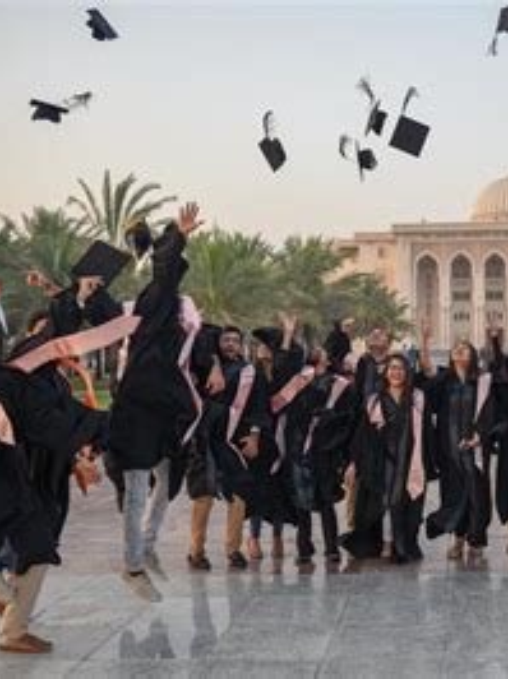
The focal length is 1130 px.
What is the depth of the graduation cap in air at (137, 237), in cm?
759.0
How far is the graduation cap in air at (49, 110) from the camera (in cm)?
1060.9
